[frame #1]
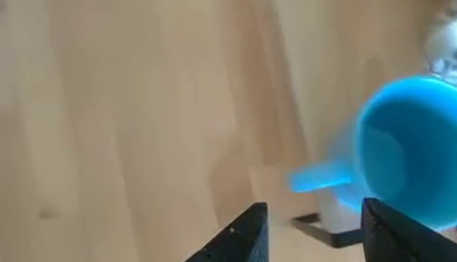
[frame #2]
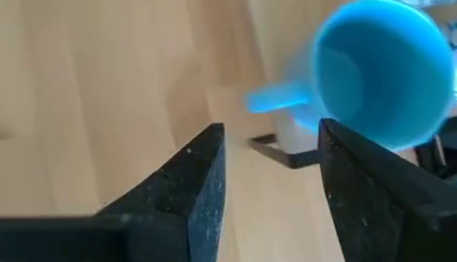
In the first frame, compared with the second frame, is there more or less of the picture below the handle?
Less.

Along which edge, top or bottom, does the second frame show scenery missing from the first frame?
Bottom.

